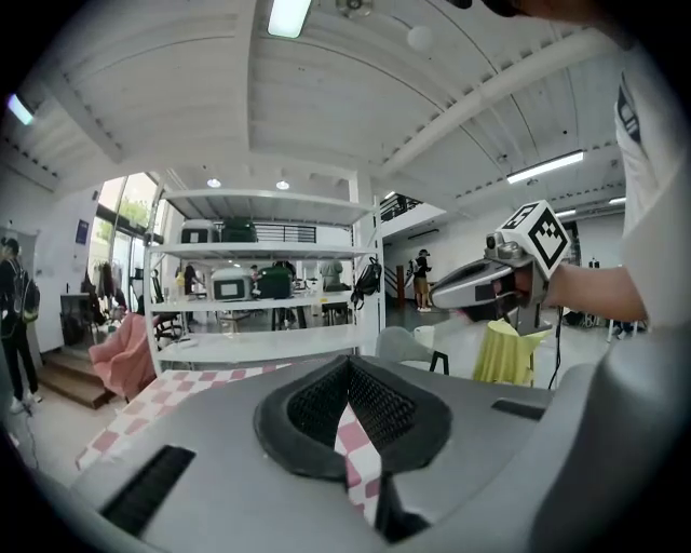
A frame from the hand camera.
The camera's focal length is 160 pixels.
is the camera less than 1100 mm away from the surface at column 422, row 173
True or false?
False

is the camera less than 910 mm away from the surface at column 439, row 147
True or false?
False

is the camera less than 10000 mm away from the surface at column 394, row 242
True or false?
True

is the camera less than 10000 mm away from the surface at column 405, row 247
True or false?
True

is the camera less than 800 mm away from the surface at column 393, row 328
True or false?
False

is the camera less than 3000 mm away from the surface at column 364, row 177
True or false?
True

